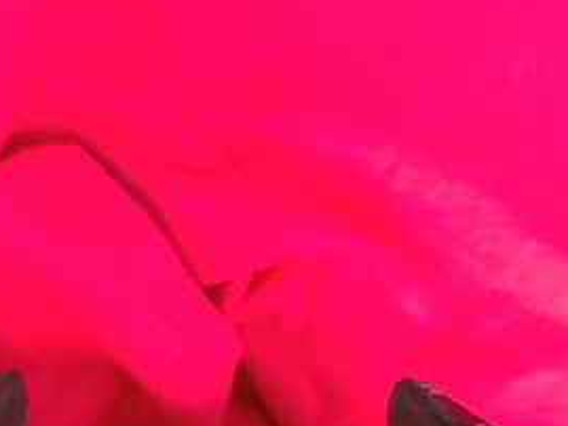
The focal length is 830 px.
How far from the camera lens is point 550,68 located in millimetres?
231

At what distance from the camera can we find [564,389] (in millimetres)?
259

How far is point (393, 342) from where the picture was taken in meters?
0.246

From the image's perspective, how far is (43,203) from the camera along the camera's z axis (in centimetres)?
19.7

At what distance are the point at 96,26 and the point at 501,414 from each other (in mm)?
167

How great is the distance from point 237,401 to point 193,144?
0.079 meters

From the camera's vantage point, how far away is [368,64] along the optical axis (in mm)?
217

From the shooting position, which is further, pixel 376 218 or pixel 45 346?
pixel 376 218

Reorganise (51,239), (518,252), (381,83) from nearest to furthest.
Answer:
(51,239) < (381,83) < (518,252)

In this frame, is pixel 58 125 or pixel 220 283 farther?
pixel 220 283

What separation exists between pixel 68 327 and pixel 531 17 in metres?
0.144

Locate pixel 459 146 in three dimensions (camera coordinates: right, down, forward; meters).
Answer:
(0.047, -0.018, 0.231)

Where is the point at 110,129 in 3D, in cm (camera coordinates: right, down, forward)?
(-4.3, -2.0, 20.4)

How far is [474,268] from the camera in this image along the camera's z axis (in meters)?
0.245

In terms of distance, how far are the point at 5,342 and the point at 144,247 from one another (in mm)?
42

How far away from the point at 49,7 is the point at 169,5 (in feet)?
0.093

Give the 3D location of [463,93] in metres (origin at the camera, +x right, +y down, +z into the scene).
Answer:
(0.047, -0.031, 0.227)

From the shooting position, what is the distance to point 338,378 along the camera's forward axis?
244mm

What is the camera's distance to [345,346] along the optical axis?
242 millimetres

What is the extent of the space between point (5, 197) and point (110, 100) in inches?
1.37

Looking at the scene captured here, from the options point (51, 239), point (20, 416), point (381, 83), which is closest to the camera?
point (20, 416)

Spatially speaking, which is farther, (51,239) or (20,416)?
(51,239)

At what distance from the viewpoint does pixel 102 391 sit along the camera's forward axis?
20.6 cm
